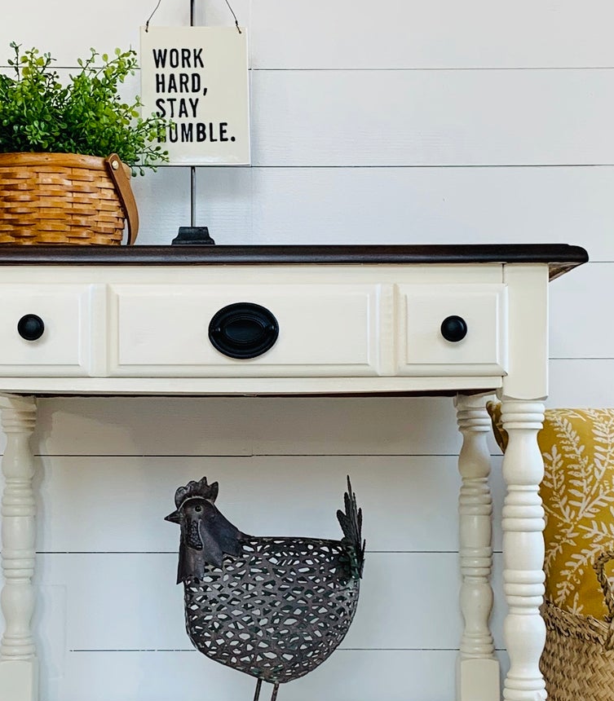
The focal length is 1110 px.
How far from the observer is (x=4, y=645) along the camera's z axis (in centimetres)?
160

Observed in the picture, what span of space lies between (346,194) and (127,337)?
525mm

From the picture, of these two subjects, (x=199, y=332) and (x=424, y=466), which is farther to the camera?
(x=424, y=466)

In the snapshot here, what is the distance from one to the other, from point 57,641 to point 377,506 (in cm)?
51

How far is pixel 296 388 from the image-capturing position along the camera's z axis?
1289 mm

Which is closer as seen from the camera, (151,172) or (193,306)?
(193,306)

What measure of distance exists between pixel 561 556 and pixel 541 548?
0.68ft

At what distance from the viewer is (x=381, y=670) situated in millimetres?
1642

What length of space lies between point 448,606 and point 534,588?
1.32ft

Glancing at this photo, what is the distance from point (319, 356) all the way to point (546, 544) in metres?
0.46

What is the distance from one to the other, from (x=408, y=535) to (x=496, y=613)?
18cm

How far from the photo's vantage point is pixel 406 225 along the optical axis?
1.67 meters

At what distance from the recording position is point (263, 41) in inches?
66.4

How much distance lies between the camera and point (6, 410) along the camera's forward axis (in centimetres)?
156

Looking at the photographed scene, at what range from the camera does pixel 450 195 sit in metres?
1.67

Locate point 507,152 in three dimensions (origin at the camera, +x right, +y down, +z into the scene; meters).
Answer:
(0.30, -0.30, 1.67)

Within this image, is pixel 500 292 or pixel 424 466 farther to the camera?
pixel 424 466

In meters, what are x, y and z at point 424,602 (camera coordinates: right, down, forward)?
(0.18, 0.38, 1.65)

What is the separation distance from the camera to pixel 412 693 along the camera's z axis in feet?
5.37

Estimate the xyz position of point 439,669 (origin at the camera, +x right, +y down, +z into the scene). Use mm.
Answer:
(198, 474, 1641)

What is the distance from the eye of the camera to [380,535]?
166 centimetres
